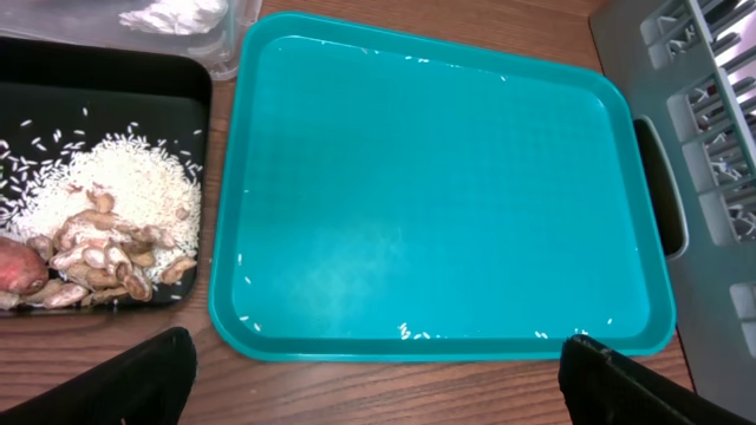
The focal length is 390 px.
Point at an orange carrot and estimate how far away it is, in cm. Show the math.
Location: (18, 262)
Opposite edges: (24, 244), (24, 294)
Size in pixels = 294 - 244 = 50 px
Physical size ~ 3.1 cm
Distance from the camera = focal length * physical size / size in pixels = 390 * 3.1 / 50 = 24.2 cm
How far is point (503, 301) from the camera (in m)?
0.334
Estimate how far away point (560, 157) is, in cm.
39.8
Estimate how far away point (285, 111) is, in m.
0.335
